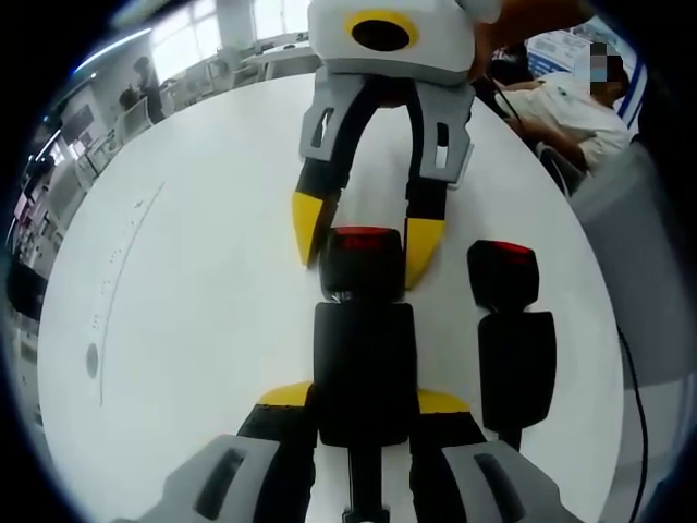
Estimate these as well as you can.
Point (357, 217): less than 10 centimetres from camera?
no
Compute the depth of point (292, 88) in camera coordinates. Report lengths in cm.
33.4
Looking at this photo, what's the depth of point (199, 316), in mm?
135
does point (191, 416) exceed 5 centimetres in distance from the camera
yes
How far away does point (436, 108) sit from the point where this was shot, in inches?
3.9
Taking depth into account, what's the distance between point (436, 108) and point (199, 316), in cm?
20.4
